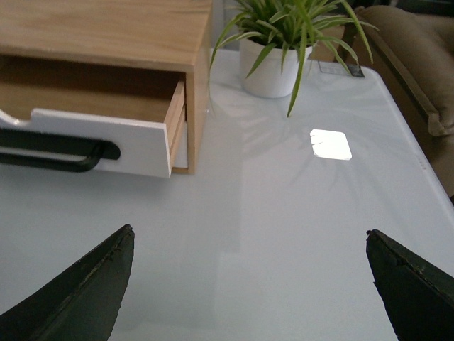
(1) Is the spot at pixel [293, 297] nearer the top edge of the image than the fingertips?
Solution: No.
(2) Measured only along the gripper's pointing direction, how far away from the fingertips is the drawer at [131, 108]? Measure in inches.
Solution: Approx. 12.7in.
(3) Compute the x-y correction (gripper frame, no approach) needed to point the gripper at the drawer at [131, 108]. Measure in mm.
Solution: Left by 147mm and down by 52mm.
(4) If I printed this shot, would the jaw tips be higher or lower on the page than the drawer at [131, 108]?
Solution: Lower.
